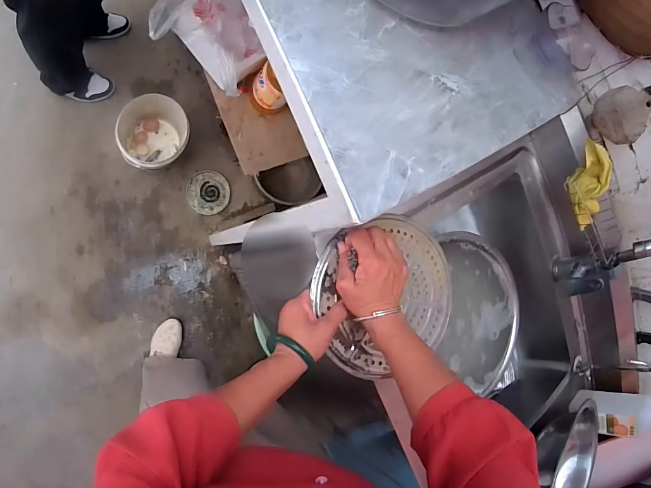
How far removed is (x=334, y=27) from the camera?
37.6 centimetres

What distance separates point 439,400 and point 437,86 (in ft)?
1.204

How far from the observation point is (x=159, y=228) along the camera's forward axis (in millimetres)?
1154

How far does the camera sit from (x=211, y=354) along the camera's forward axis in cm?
122.1

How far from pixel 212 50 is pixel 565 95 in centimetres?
69.2

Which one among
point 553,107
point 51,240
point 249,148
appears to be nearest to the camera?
point 553,107

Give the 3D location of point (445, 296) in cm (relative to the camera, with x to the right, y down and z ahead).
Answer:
(18.9, 8.7, 59.3)

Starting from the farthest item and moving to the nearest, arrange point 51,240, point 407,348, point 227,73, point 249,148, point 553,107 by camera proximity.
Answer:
point 51,240, point 249,148, point 227,73, point 553,107, point 407,348

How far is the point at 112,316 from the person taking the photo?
1.075 m

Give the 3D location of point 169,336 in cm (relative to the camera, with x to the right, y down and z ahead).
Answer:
(-47.4, 29.8, 110.9)

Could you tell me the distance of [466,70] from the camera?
46.1 centimetres

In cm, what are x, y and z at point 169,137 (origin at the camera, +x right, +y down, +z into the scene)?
(-51.4, -34.2, 116.9)

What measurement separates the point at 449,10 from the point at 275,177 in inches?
31.68

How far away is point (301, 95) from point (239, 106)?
1.819 feet

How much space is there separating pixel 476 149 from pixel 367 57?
0.592ft

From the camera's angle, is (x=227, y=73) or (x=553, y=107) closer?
(x=553, y=107)

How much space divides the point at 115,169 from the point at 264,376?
3.331ft

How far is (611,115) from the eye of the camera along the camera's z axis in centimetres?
52.4

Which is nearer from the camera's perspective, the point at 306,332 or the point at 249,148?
the point at 306,332

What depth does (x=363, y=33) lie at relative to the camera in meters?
0.392

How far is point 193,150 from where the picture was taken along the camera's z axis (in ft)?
3.959

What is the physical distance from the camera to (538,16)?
1.880 ft

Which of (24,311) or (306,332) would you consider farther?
(24,311)
